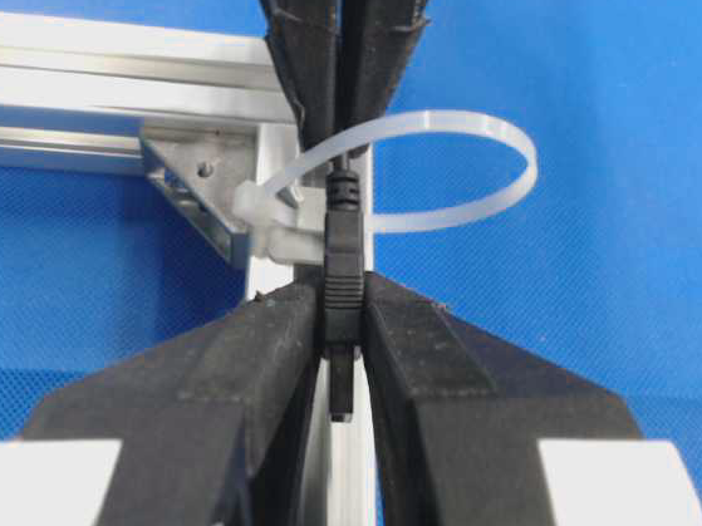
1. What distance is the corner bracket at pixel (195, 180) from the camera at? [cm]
I'd say 20 cm.
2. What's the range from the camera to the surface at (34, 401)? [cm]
19 cm or so.
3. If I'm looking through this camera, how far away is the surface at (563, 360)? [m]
That's 0.22 m.
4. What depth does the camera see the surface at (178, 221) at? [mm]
It's roughly 223 mm from the lens.
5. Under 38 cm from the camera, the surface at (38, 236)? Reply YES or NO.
YES.
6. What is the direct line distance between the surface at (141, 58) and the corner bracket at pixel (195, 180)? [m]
Around 0.04 m, point to point.
